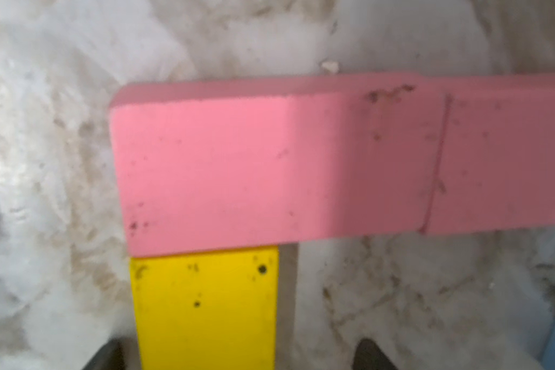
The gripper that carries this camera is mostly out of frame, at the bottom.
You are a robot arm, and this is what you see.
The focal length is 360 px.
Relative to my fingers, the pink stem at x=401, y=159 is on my right.
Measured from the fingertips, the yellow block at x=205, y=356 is 0.8 in away.
